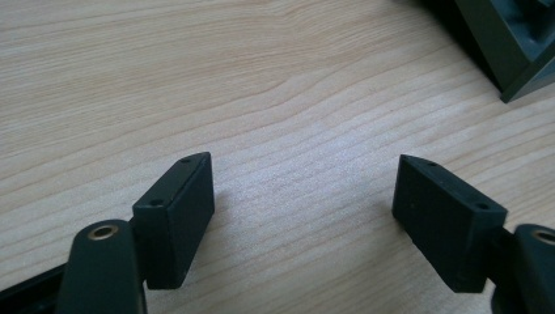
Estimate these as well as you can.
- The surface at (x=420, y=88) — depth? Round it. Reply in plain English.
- From the lens, the surface at (x=420, y=88) is about 0.14 meters away.
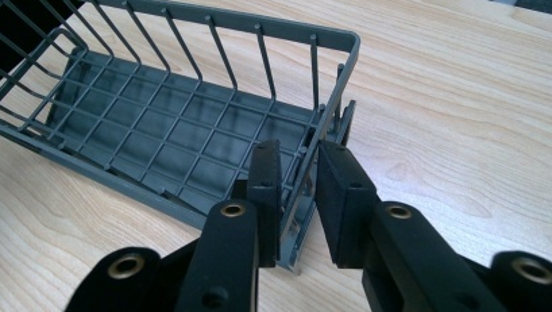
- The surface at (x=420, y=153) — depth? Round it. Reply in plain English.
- From the lens, the surface at (x=420, y=153) is about 0.20 meters away.
